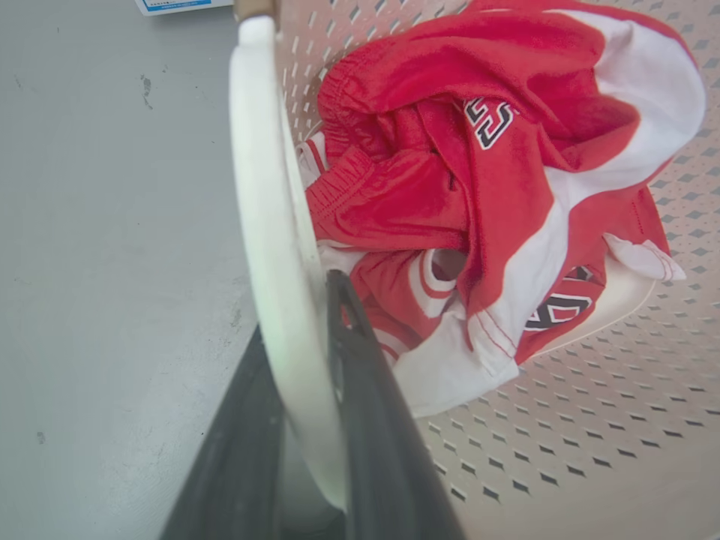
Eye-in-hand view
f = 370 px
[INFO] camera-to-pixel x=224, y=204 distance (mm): 413
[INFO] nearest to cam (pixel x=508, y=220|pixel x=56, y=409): pixel x=508, y=220
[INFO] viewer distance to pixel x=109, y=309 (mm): 387
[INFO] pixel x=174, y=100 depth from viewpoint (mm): 407
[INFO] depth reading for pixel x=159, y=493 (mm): 388
